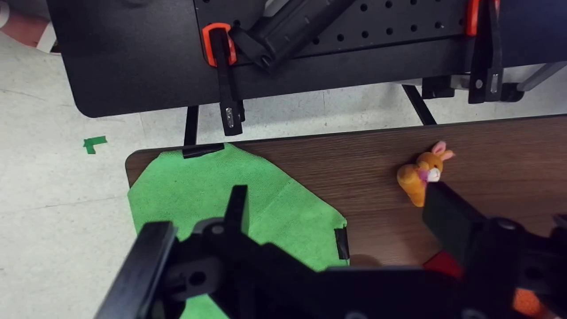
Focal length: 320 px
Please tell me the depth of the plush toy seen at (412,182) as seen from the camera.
41 centimetres

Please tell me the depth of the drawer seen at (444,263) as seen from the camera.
47 centimetres

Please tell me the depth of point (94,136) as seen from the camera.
107 centimetres

